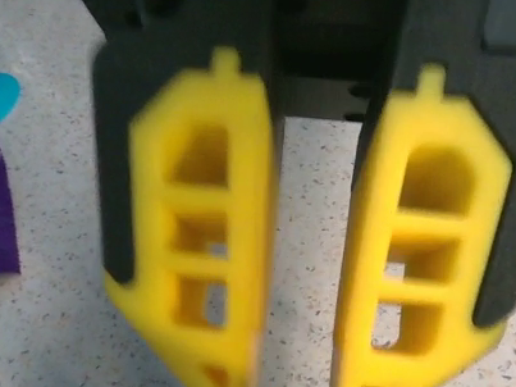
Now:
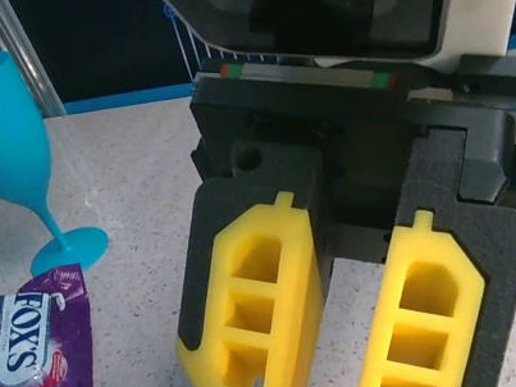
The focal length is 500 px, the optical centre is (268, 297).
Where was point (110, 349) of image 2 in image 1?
[34, 211]
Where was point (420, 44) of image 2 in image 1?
moved
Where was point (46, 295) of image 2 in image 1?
out of view
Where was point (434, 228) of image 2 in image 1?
moved
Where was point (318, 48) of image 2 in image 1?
moved
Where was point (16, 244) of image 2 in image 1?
out of view
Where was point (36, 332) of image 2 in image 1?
out of view
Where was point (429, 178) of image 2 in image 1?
moved
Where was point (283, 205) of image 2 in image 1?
moved
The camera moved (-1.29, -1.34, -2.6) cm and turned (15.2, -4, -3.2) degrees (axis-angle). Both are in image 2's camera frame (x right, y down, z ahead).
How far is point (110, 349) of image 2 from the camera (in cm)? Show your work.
Match in image 1: (34, 211)
Lens distortion: small
With the camera's turn undone = (34, 211) rotated by (-15.2, 4, 3.2) degrees = (79, 334)
Parallax in x = 79 - 110 = -31 px
Pixels from centre = 79 - 268 = -189 px
Depth = (focal length * move right - pixels from centre * move ahead) / parallax = (500 * (-1.29) - (-189) * (-2.6)) / (-31) = (-645 - 491.4) / (-31) = -1136.4 / (-31) = 36.7 cm
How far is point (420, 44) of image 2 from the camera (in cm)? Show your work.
Match in image 1: it moved, so can't triangulate
Estimated depth ≈ 9.1 cm
